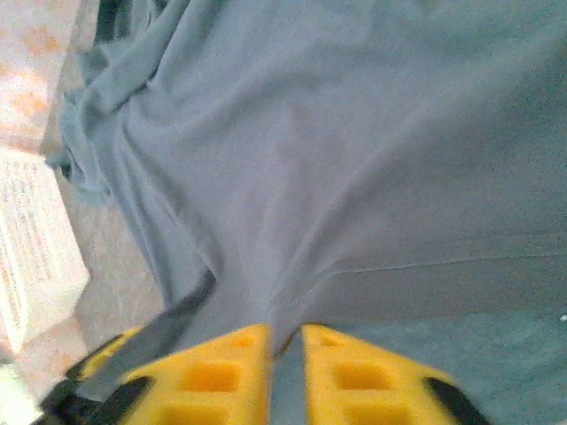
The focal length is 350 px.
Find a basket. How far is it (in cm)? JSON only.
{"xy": [44, 274], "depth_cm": 54.3}
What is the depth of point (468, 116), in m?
0.181
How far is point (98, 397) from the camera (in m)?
0.237
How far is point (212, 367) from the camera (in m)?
0.072
